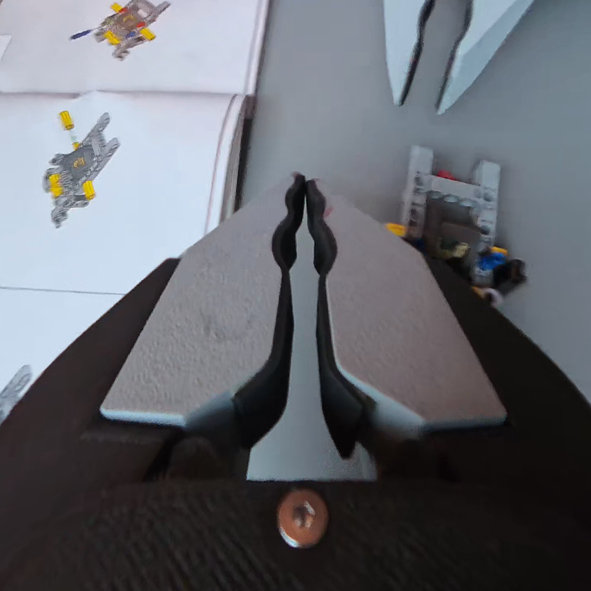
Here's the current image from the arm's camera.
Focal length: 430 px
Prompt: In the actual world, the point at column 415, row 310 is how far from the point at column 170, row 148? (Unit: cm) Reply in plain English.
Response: Just about 17.6 centimetres.

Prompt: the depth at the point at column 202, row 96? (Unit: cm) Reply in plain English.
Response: Looks like 22.3 centimetres.

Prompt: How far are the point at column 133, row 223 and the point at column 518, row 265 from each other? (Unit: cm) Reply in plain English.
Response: I get 17.7 centimetres.

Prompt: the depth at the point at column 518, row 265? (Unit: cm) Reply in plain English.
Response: 17.0 centimetres from the camera.

